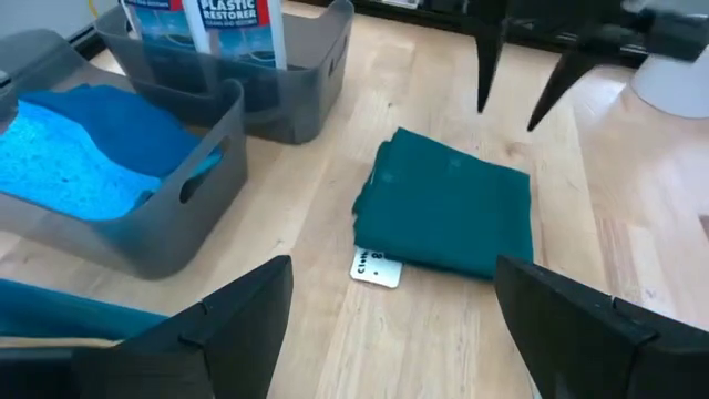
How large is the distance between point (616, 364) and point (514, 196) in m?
0.25

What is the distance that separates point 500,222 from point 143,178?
24.8 centimetres

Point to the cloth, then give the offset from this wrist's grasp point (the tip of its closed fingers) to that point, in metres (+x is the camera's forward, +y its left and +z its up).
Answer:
(448,211), offset (0.169, -0.060, 0.013)

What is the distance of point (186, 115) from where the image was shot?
306mm

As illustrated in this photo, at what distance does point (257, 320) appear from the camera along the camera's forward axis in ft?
0.26

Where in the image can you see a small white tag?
[374, 269]

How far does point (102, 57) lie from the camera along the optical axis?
0.40 metres

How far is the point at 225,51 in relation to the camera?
284mm

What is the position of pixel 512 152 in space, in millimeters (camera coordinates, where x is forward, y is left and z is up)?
(351, -152, 50)

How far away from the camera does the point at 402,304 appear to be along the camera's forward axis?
0.24 m

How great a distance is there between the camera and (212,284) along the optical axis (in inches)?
9.62

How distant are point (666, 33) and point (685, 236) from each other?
0.601ft

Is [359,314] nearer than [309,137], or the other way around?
[359,314]

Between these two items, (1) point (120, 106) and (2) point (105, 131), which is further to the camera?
(1) point (120, 106)

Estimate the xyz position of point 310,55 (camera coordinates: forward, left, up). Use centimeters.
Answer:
(39.2, 5.1, 16.1)

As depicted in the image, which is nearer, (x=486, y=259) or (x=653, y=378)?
(x=653, y=378)

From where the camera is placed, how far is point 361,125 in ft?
1.18

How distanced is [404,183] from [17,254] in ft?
0.93

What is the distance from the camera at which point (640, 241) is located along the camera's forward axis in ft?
0.96
